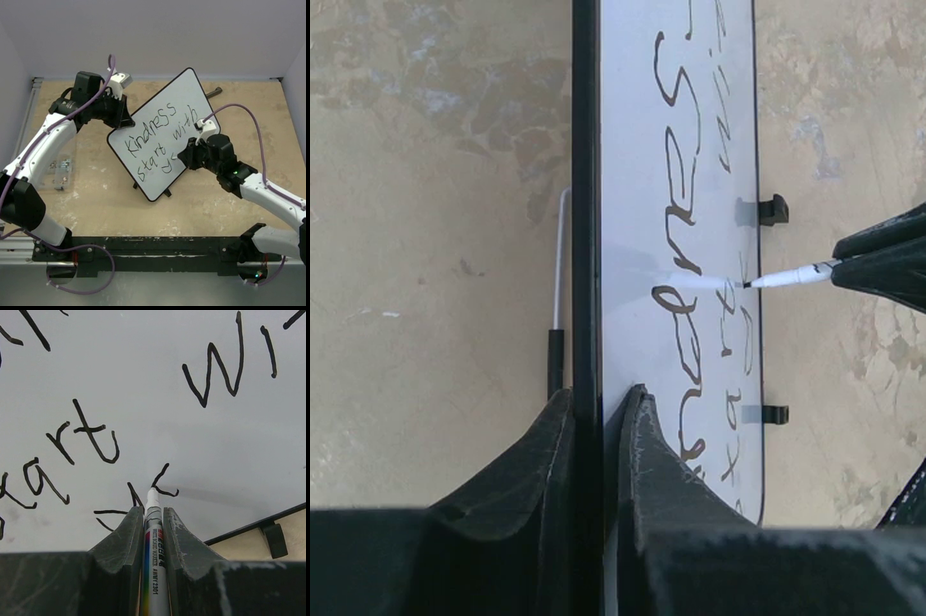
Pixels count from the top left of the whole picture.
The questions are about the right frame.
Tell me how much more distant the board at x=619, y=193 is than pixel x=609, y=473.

approx. 21 millimeters

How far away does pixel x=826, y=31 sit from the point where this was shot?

approx. 463 millimeters

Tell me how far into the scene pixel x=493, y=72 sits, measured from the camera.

approx. 367 millimeters

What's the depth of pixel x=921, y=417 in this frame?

approx. 470 millimeters

